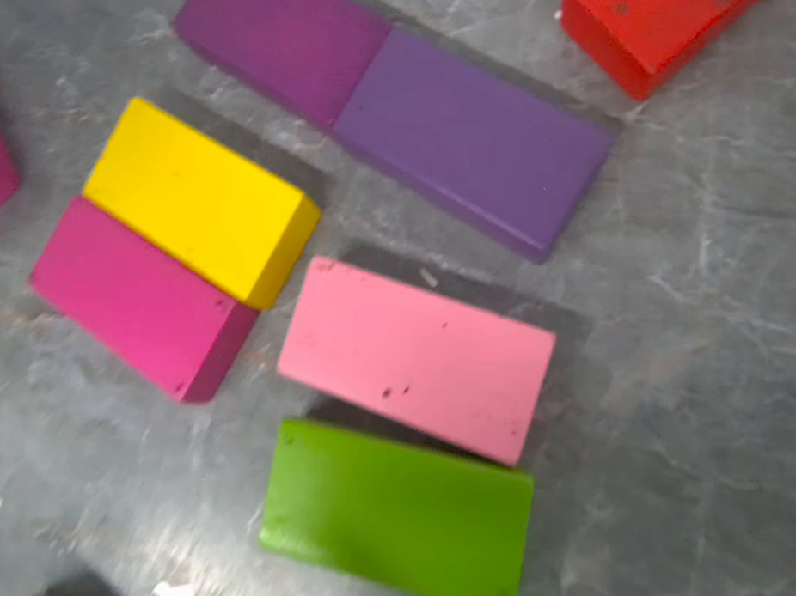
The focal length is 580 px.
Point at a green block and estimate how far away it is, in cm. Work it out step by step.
Location: (407, 516)
Edges: (268, 489), (523, 549)
Span in pixels = √((523 - 268)² + (549 - 489)²) = 262 px
Actual span ≈ 6.0 cm
Distance = focal length × actual span / span in pixels = 580 × 6.0 / 262 = 13.3 cm
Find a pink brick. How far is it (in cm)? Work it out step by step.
Location: (413, 355)
Edges: (292, 319), (536, 400)
Span in pixels = √((536 - 292)² + (400 - 319)²) = 257 px
Actual span ≈ 6.0 cm
Distance = focal length × actual span / span in pixels = 580 × 6.0 / 257 = 13.5 cm
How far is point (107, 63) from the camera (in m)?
0.184
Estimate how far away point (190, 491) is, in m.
0.159
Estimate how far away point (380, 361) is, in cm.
13.6
